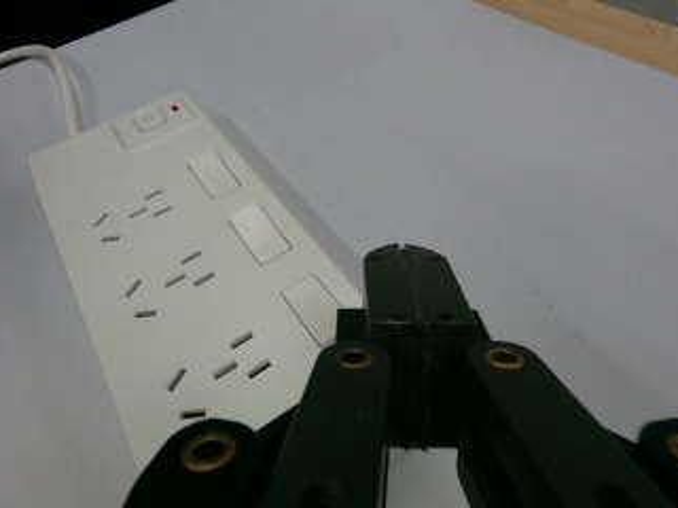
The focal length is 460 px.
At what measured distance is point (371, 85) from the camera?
0.278 meters

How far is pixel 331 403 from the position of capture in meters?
0.061

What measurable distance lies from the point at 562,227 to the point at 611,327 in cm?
4.9

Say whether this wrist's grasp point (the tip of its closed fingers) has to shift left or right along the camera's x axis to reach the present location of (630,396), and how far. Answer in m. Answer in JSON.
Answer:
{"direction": "right", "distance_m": 0.083}

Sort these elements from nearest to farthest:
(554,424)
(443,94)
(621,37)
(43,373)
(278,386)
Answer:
(554,424) < (278,386) < (43,373) < (443,94) < (621,37)

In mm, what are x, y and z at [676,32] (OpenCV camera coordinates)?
(239, -157, 312)

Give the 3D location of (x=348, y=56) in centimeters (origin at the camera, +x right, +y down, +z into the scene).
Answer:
(0.7, -13.0, 30.2)

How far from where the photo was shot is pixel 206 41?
336mm

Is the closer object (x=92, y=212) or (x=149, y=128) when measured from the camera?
(x=92, y=212)

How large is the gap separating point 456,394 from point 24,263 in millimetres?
222

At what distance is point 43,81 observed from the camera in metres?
0.324

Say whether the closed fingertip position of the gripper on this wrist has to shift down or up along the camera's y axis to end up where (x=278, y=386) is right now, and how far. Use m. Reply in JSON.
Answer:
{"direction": "down", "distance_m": 0.034}

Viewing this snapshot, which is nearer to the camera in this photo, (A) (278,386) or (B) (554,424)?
(B) (554,424)

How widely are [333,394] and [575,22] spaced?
0.376 meters

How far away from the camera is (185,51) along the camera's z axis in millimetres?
330

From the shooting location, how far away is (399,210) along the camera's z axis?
21.3 centimetres

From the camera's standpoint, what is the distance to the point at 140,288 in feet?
0.564

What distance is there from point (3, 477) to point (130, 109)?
0.213 m

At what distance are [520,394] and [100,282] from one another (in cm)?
16.2

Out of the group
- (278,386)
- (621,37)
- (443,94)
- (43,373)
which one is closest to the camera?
(278,386)

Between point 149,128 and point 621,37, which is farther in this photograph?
point 621,37

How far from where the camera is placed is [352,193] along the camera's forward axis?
0.224 meters

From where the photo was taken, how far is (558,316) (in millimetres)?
170

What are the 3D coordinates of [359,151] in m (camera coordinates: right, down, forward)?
(0.011, -0.054, 0.242)

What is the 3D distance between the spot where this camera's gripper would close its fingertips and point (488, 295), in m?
0.082

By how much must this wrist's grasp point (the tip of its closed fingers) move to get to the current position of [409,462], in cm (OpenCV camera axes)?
(0.8, 5.8, 3.0)

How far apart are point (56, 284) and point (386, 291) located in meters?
0.184
